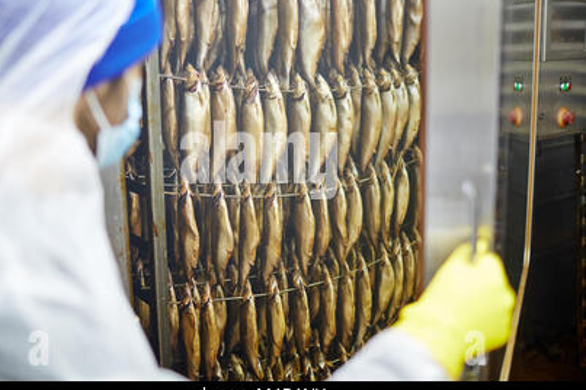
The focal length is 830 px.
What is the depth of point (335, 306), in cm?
144.6
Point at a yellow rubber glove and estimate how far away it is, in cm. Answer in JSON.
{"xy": [461, 307], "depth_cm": 122.9}
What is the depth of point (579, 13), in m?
1.740
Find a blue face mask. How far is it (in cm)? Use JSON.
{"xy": [118, 131], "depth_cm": 115.4}
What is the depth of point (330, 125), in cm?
135.4
